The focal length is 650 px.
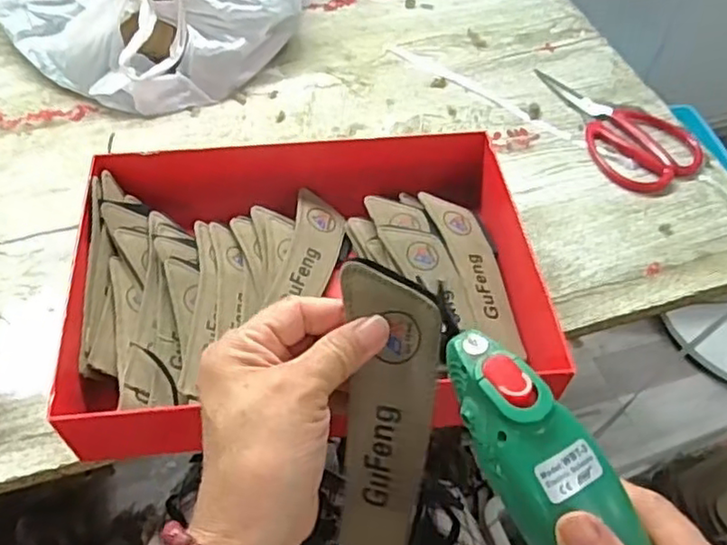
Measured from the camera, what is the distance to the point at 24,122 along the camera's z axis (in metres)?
0.642

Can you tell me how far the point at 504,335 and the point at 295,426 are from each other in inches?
11.07

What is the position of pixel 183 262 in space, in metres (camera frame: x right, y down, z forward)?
(-0.137, -0.008, 0.492)

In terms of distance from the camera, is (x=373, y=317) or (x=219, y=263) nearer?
(x=373, y=317)

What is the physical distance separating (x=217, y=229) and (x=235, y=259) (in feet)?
0.108

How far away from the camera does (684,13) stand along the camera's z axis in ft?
4.061

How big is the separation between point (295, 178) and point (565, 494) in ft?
1.287

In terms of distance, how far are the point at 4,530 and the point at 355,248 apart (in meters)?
0.636

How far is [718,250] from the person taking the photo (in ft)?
1.878

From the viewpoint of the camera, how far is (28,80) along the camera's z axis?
68.4 cm

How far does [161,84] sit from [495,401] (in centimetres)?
51.8

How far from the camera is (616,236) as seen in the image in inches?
22.80

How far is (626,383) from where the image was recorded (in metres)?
1.133

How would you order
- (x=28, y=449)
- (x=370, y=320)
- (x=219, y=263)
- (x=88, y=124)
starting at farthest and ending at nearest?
(x=88, y=124)
(x=219, y=263)
(x=28, y=449)
(x=370, y=320)

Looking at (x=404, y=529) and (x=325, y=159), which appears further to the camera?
(x=325, y=159)

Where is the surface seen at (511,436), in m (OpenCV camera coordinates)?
(0.058, 0.064, 0.257)

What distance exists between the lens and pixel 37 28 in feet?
2.173

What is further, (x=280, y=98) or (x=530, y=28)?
(x=530, y=28)

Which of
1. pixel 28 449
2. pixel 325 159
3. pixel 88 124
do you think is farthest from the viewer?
pixel 88 124

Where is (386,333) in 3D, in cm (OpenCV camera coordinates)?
(1.0, 2.8, 29.6)

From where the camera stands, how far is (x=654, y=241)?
0.575m

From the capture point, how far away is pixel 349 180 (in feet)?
1.913

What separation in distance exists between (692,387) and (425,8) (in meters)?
0.766
